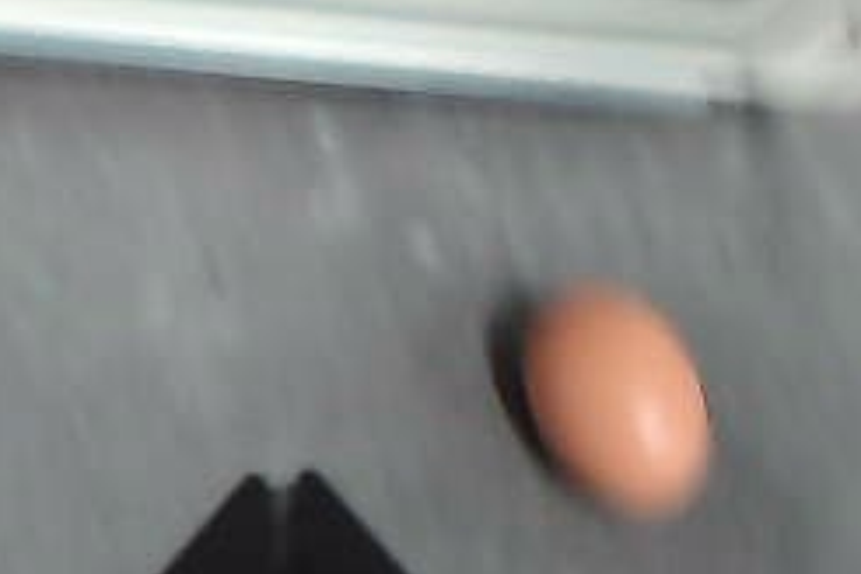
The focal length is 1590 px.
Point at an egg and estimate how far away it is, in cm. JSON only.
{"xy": [617, 400], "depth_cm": 41.0}
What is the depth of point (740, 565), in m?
0.437
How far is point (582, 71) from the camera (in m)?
0.485
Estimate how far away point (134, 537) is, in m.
0.348
